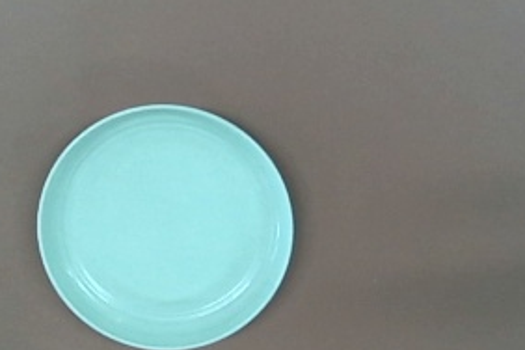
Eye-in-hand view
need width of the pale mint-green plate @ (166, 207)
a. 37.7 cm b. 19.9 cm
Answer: b.
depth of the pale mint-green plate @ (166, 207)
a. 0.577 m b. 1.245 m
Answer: a.
